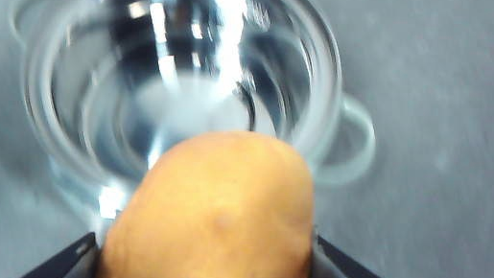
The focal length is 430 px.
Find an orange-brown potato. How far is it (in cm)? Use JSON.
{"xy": [202, 272], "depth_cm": 9.6}
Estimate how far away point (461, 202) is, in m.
0.423
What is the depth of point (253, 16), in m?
0.379
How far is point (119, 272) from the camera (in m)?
0.106
